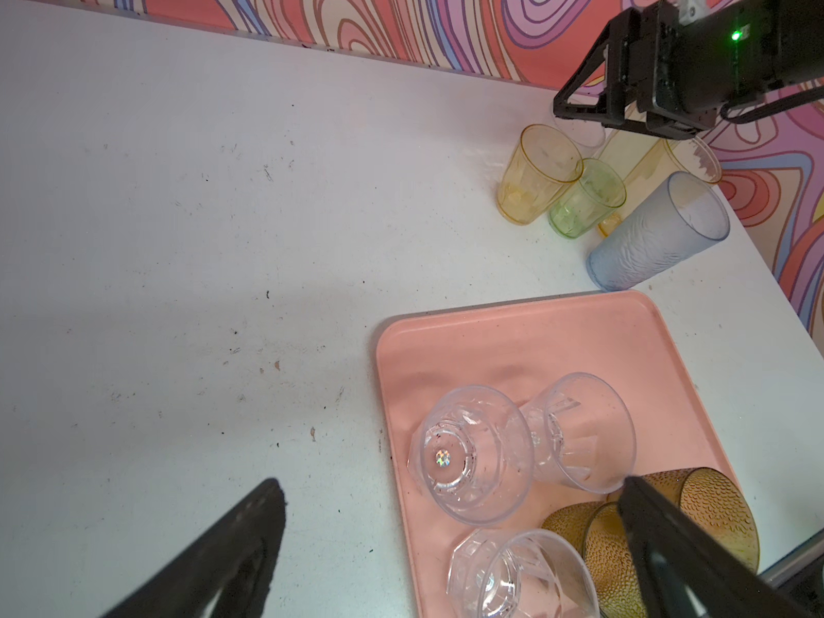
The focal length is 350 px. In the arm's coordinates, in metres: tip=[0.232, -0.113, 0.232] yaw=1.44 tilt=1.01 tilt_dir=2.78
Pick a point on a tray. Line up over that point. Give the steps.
Tray: at (509, 348)
Spot straight below the gripper: (358, 502)
Error right in the image ≈ 0.143 m
Error up in the image ≈ 0.137 m
Image right, in the arm's axes = (cos(yaw), sin(yaw)) = (cos(1.44), sin(1.44)) = (0.130, 0.991)
Image up, in the arm's axes = (-sin(yaw), cos(yaw)) = (-0.991, 0.130)
Move = error right × image right + error up × image up = 0.143 × (0.130, 0.991) + 0.137 × (-0.991, 0.130) = (-0.117, 0.160) m
Target = tip + move = (0.232, -0.113) + (-0.117, 0.160) = (0.115, 0.047) m
Length of the move = √((-0.117)² + 0.160²) = 0.198 m
Lined up before the move (within 0.02 m)? 0.198 ≥ 0.02, so no
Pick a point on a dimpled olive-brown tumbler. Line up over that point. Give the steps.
Dimpled olive-brown tumbler: at (704, 494)
Spot straight below the gripper: (358, 502)
Error right in the image ≈ 0.250 m
Error up in the image ≈ 0.004 m
Image right, in the arm's axes = (cos(yaw), sin(yaw)) = (cos(1.44), sin(1.44)) = (0.130, 0.991)
Image up, in the arm's axes = (-sin(yaw), cos(yaw)) = (-0.991, 0.130)
Move = error right × image right + error up × image up = 0.250 × (0.130, 0.991) + 0.004 × (-0.991, 0.130) = (0.029, 0.248) m
Target = tip + move = (0.232, -0.113) + (0.029, 0.248) = (0.261, 0.135) m
Length of the move = √(0.029² + 0.248²) = 0.250 m
Lined up before the move (within 0.02 m)? 0.250 ≥ 0.02, so no
